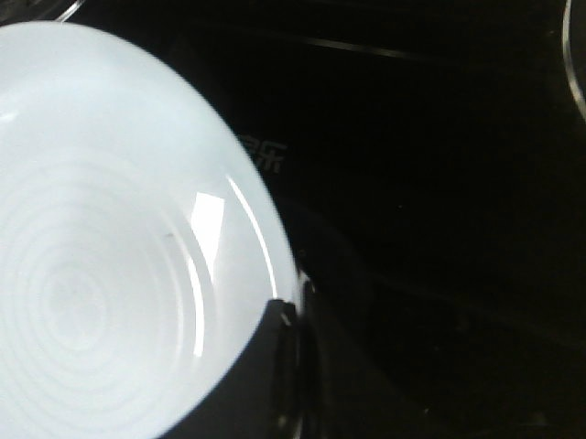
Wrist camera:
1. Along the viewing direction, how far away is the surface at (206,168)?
Around 13.1 centimetres.
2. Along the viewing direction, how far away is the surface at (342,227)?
Around 20.6 centimetres.
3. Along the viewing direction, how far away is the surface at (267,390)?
Around 7.4 centimetres.
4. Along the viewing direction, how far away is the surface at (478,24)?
Around 21.2 centimetres.
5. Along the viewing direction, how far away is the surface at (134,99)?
Around 13.5 centimetres.
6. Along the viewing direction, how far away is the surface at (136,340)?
Around 13.8 centimetres.
